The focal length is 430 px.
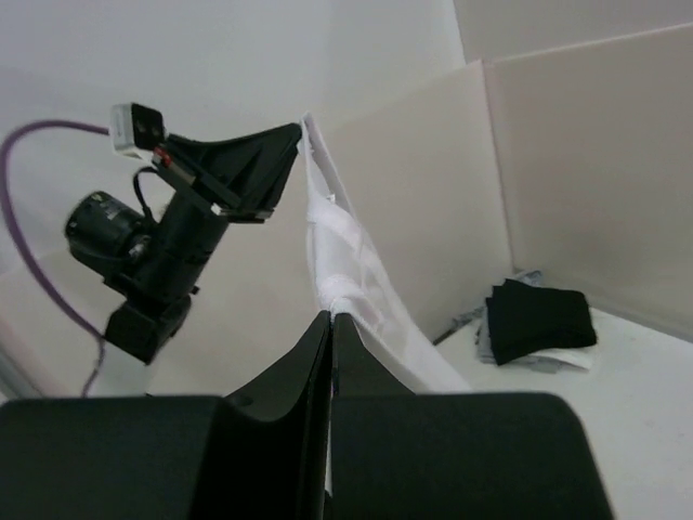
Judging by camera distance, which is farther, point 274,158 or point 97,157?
point 97,157

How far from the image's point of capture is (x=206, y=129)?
2.336ft

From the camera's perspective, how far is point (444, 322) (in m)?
1.122

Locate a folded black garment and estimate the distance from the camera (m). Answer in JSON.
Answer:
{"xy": [538, 320], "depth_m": 0.842}

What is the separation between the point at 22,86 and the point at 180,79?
20.9 centimetres

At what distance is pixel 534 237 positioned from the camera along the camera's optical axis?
1060 mm

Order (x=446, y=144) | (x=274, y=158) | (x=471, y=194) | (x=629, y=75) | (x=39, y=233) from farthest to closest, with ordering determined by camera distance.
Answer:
(x=471, y=194), (x=446, y=144), (x=629, y=75), (x=39, y=233), (x=274, y=158)

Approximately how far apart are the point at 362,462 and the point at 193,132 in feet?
2.483

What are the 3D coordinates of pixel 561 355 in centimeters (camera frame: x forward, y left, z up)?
(80.6, -40.6, -17.5)

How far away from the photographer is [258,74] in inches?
28.71

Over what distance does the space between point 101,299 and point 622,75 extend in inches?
36.62

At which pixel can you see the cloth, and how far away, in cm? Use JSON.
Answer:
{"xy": [357, 271], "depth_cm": 18.4}

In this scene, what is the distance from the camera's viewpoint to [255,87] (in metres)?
0.733

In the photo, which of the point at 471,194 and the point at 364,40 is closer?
the point at 364,40

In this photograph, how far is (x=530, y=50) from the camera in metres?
0.818

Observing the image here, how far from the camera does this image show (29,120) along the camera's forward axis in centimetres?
59.1

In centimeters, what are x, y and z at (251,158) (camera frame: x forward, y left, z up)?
(36.0, 8.2, 8.9)

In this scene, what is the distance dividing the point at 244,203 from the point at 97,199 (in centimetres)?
13.7

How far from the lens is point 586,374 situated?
0.797 meters
